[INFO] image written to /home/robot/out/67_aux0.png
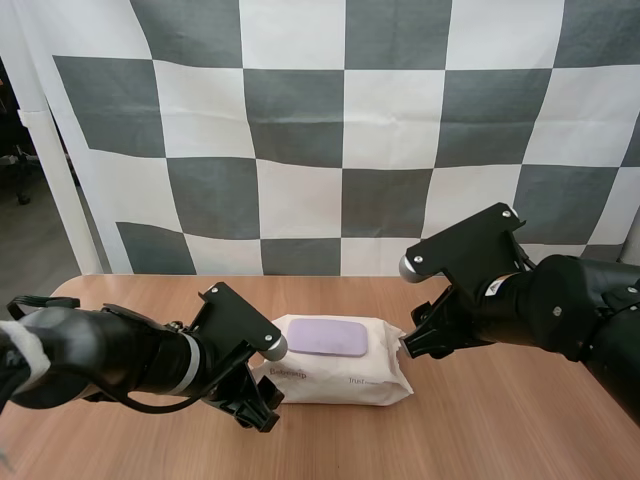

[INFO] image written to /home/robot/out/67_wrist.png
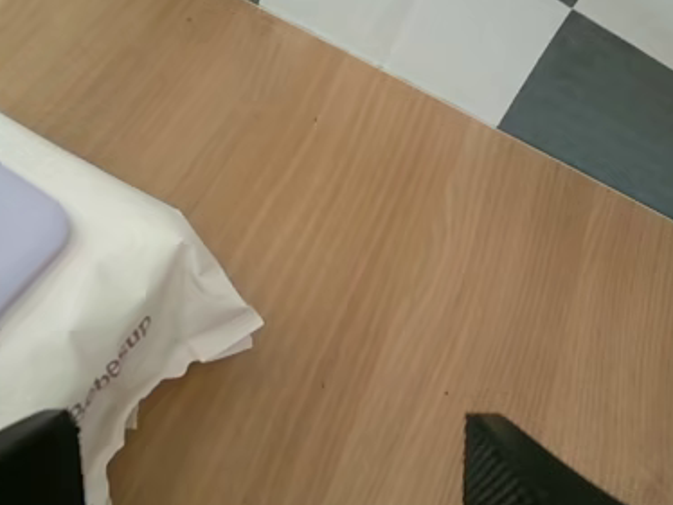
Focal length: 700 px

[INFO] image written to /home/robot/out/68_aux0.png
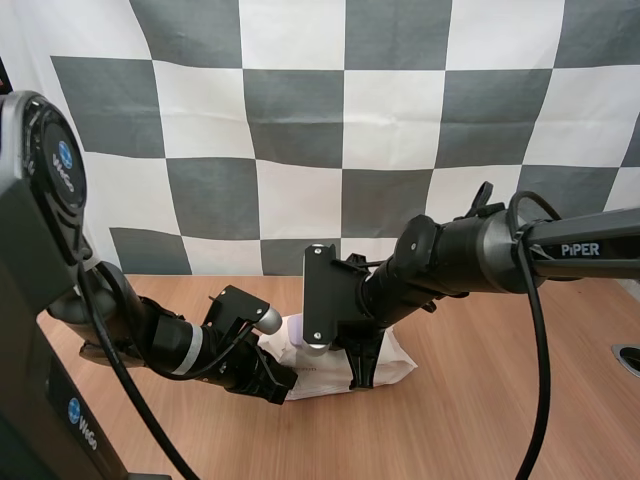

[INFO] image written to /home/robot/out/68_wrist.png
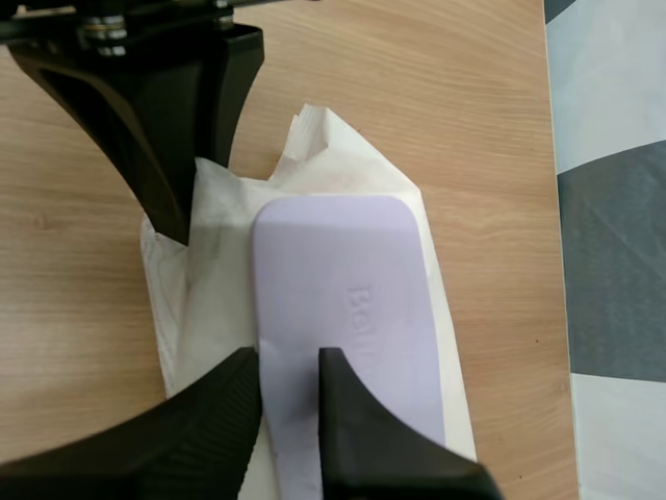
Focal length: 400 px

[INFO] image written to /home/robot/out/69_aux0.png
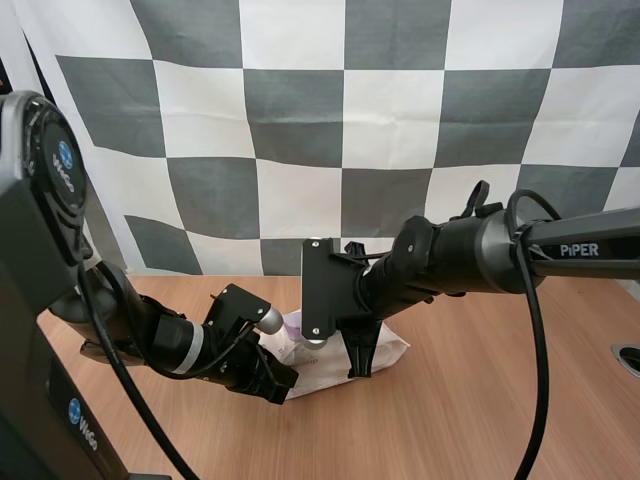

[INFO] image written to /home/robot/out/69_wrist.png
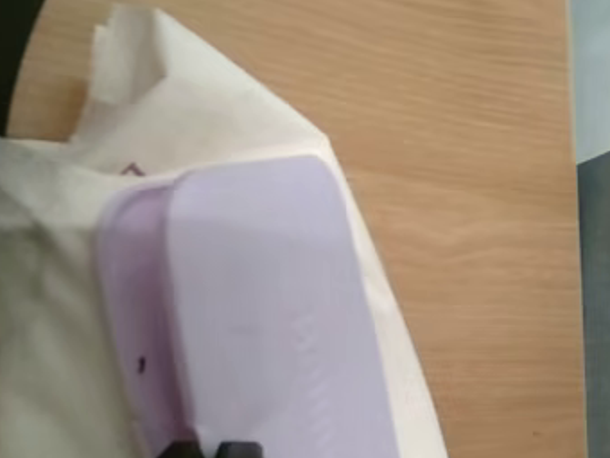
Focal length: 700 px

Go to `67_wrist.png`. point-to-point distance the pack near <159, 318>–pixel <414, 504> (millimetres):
128
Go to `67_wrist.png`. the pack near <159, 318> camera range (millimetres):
238
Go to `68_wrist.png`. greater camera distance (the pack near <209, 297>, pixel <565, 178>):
pixel <565, 178>
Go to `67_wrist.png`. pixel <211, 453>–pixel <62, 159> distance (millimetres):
122
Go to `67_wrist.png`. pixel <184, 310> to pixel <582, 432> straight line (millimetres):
193
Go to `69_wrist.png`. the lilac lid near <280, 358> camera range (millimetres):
123
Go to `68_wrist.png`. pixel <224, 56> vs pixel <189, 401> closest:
pixel <189, 401>
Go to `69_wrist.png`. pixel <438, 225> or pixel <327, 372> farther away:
pixel <438, 225>
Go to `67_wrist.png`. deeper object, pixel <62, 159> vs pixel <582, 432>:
pixel <582, 432>
